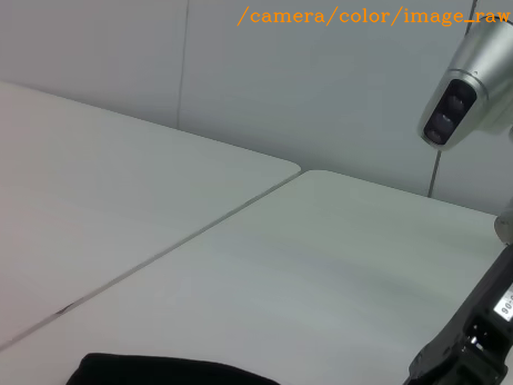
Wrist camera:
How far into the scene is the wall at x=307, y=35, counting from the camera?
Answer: Roughly 87.7cm
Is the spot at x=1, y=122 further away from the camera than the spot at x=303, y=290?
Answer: Yes
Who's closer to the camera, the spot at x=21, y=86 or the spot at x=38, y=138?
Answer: The spot at x=38, y=138
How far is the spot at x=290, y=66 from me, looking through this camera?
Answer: Roughly 89.8cm
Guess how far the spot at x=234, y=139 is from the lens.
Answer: Roughly 96.1cm
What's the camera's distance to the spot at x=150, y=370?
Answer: Roughly 42.5cm
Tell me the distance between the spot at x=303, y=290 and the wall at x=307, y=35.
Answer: Roughly 42.0cm
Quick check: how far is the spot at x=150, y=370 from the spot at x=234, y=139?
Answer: Roughly 56.7cm
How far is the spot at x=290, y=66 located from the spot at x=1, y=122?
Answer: Roughly 37.8cm
